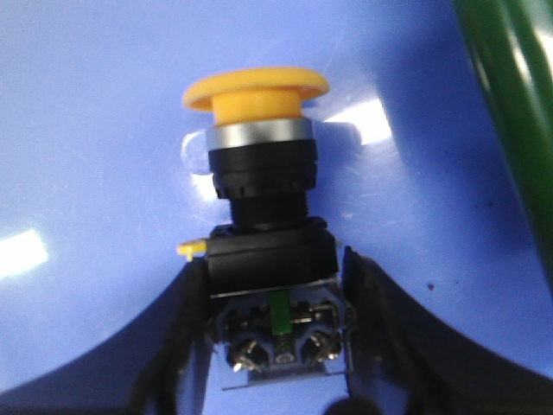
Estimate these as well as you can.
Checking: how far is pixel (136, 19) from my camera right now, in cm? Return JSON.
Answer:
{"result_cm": 15.7}
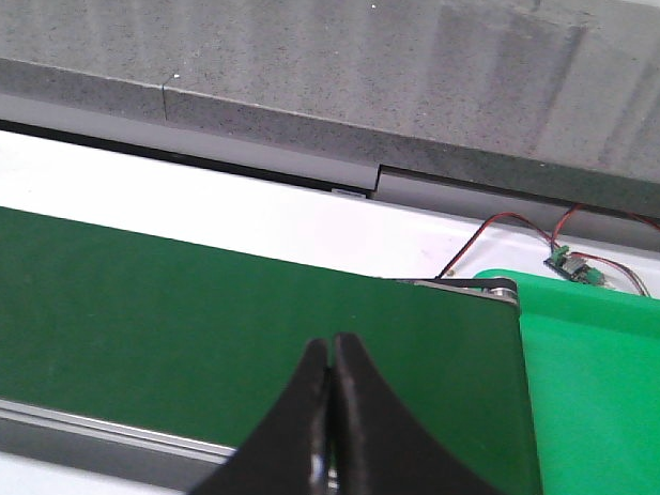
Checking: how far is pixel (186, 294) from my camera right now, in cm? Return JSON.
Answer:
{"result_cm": 36.3}
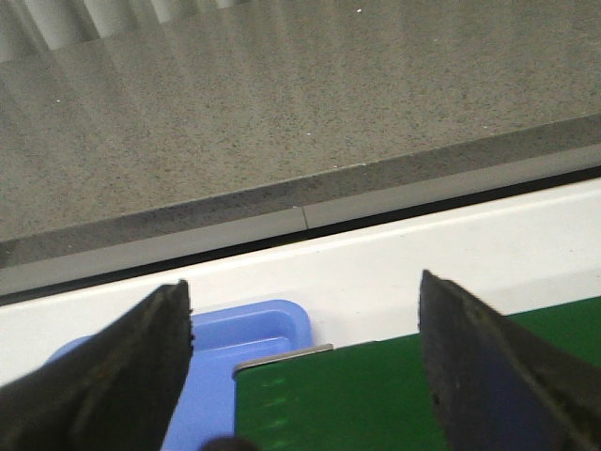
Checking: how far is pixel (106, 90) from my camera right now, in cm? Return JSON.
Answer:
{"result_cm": 77.9}
